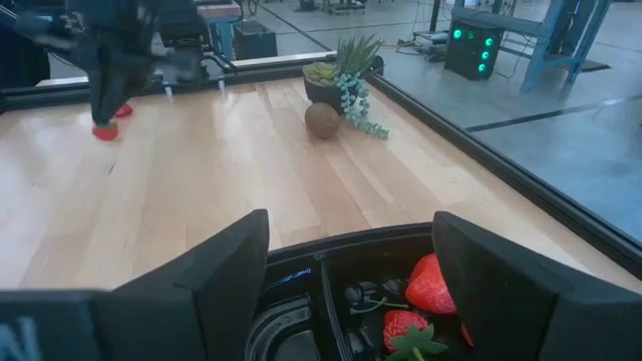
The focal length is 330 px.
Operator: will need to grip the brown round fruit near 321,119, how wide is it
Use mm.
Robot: Looks like 58mm.
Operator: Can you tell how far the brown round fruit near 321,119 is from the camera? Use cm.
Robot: Close to 49cm.
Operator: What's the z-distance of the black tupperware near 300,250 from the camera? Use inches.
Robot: It's 10in away.
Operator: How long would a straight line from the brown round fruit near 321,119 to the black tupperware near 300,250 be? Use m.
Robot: 0.28m
